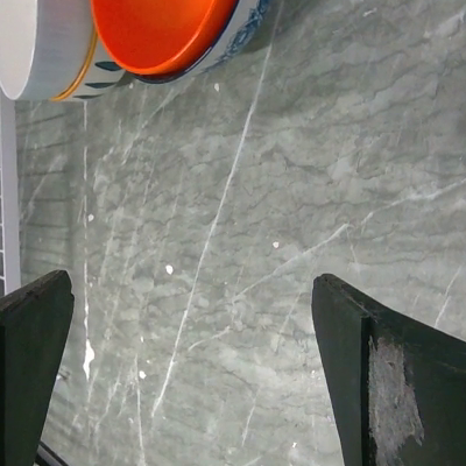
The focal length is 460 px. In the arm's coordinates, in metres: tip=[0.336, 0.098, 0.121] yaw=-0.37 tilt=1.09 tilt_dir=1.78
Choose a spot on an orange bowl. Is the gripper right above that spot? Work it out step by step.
Orange bowl: at (162, 0)
Going straight down, the gripper lands at: (364, 251)
Error right in the picture ≈ -0.104 m
Error up in the picture ≈ 0.140 m
Picture right, in the arm's axes = (cos(yaw), sin(yaw)) = (cos(-0.37), sin(-0.37)) = (0.932, -0.362)
Picture up, in the arm's axes = (-sin(yaw), cos(yaw)) = (0.362, 0.932)
Move = error right × picture right + error up × picture up = -0.104 × (0.932, -0.362) + 0.140 × (0.362, 0.932) = (-0.046, 0.168) m
Target = tip + move = (0.336, 0.098) + (-0.046, 0.168) = (0.290, 0.266) m
Distance to move = √((-0.046)² + 0.168²) = 0.174 m
Lined up (within 0.02 m)? 0.174 ≥ 0.02, so no
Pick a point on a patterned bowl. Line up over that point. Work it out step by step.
Patterned bowl: at (253, 2)
Going straight down, the gripper lands at: (364, 251)
Error right in the picture ≈ -0.034 m
Error up in the picture ≈ 0.118 m
Picture right, in the arm's axes = (cos(yaw), sin(yaw)) = (cos(-0.37), sin(-0.37)) = (0.932, -0.362)
Picture up, in the arm's axes = (-sin(yaw), cos(yaw)) = (0.362, 0.932)
Move = error right × picture right + error up × picture up = -0.034 × (0.932, -0.362) + 0.118 × (0.362, 0.932) = (0.011, 0.122) m
Target = tip + move = (0.336, 0.098) + (0.011, 0.122) = (0.347, 0.220) m
Distance to move = √(0.011² + 0.122²) = 0.122 m
Already lined up (within 0.02 m)? 0.122 ≥ 0.02, so no
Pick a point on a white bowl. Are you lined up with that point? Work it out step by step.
White bowl: at (41, 12)
Going straight down, the gripper lands at: (364, 251)
Error right in the picture ≈ -0.158 m
Error up in the picture ≈ 0.136 m
Picture right, in the arm's axes = (cos(yaw), sin(yaw)) = (cos(-0.37), sin(-0.37)) = (0.932, -0.362)
Picture up, in the arm's axes = (-sin(yaw), cos(yaw)) = (0.362, 0.932)
Move = error right × picture right + error up × picture up = -0.158 × (0.932, -0.362) + 0.136 × (0.362, 0.932) = (-0.098, 0.184) m
Target = tip + move = (0.336, 0.098) + (-0.098, 0.184) = (0.238, 0.282) m
Distance to move = √((-0.098)² + 0.184²) = 0.208 m
Lined up (within 0.02 m)? 0.208 ≥ 0.02, so no
